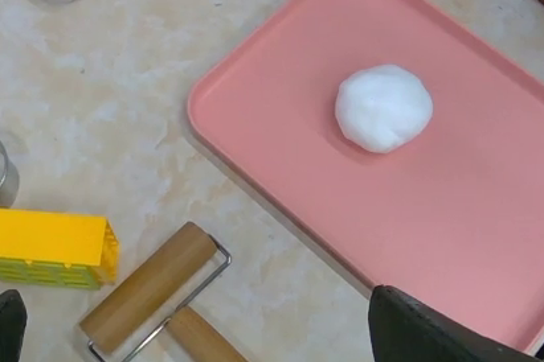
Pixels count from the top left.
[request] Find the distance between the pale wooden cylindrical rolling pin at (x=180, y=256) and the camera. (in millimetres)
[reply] Estimated at 391 mm.
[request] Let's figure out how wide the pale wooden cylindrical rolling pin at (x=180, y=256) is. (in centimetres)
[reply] Maybe 3 cm.
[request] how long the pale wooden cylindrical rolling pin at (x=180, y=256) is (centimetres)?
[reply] It comes to about 10 cm.
